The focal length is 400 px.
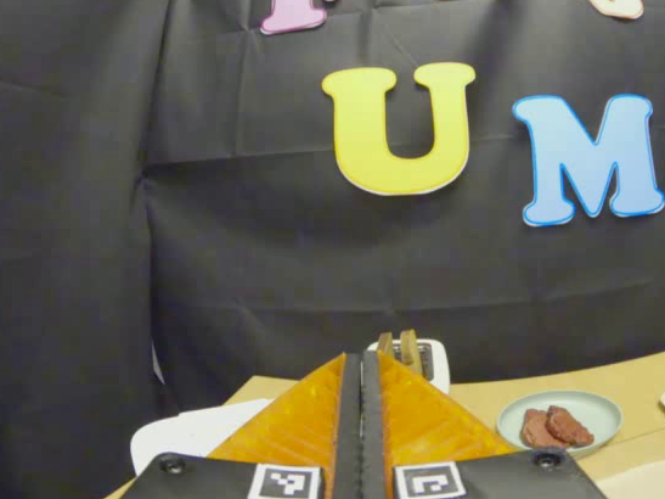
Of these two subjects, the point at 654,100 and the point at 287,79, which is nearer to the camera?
the point at 654,100

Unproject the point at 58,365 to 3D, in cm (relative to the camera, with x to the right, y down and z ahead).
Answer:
(-62.7, 33.9, 70.3)

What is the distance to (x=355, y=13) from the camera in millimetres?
810

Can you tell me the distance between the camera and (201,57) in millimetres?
951

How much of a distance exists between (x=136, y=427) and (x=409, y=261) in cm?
91.5

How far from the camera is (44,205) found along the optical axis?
27.24 inches

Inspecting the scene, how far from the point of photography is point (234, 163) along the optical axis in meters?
0.920

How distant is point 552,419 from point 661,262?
451 millimetres

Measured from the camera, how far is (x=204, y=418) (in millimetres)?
342

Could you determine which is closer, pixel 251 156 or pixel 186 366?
pixel 251 156

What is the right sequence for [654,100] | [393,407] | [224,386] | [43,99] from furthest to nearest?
[224,386], [43,99], [654,100], [393,407]

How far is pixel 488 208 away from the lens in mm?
754

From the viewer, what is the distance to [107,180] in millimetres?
879

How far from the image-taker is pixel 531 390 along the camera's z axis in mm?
674

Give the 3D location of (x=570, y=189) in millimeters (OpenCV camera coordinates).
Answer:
(497, -124, 693)

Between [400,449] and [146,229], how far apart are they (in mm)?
1104

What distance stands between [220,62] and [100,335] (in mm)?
889

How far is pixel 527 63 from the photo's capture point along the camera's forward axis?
68.9 centimetres

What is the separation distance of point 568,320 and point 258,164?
2.689ft

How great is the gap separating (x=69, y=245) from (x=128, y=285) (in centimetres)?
22.9

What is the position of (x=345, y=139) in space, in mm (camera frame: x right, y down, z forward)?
(29, -276, 829)

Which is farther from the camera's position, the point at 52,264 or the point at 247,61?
the point at 247,61

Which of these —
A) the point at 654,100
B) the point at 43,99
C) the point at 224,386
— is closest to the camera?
the point at 654,100
